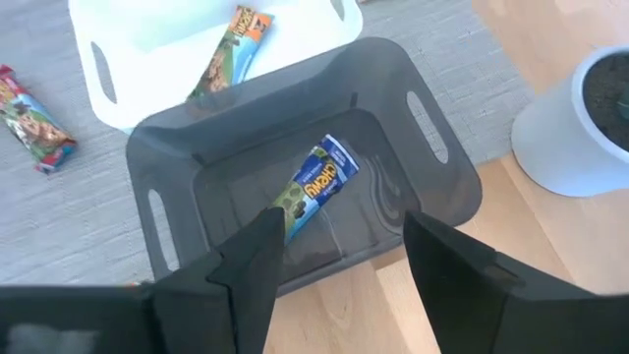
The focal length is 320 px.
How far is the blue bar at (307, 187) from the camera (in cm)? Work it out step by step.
Physical size ≈ 3.2 cm
Edges: (294, 175), (324, 204)
Size in the image = √((324 − 294)² + (204 − 175)²) = 42 px
Distance = focal length × physical size ÷ size in the image = 320 × 3.2 ÷ 42 = 24.4 cm
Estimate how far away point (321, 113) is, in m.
0.273
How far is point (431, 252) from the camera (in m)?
0.086
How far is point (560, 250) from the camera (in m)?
0.253
